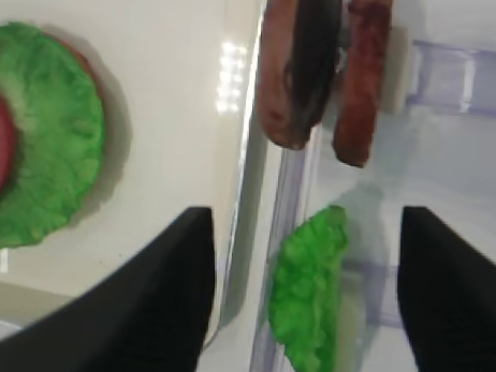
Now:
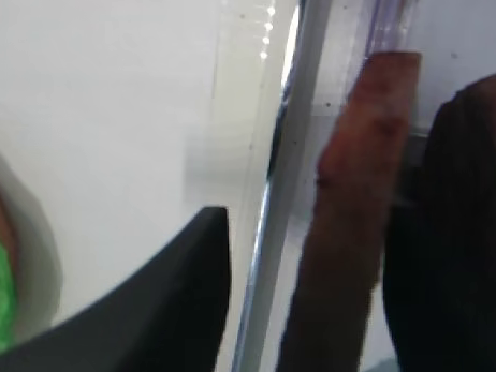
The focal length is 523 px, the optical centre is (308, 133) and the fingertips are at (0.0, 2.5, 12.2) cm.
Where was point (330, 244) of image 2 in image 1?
[273, 4]
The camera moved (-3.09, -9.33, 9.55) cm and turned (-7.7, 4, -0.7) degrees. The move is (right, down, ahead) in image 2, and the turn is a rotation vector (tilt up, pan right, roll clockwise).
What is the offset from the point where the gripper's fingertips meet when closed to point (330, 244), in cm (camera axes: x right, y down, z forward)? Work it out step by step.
In image 1: (273, 4)
Lens distortion: small
Without the rotation = (273, 4) rotated by (7.7, -4, 0.7) degrees = (236, -76)
Parallax in y = -76 - 244 = -320 px
Pixels from centre = -76 - 133 = -209 px
Depth = (focal length * move down - pixels from centre * move ahead) / parallax = (523 * (-9.33) - (-209) * 9.55) / (-320) = (-4879.59 - (-1995.95)) / (-320) = -2883.64 / (-320) = 9.0 cm
Right of the camera = (x - centre x) * depth / focal length = (330 - 308) * 9.0 / 523 = 0.4 cm
Down from the camera = (y - centre y) * depth / focal length = (244 - 133) * 9.0 / 523 = 1.9 cm
Offset = (right, down, depth) - fingertips = (0.4, 1.9, 9.0) - (0.0, 2.5, 12.2) = (0.4, -0.6, -3.2) cm
If I closed now, would that point be between the fingertips? maybe
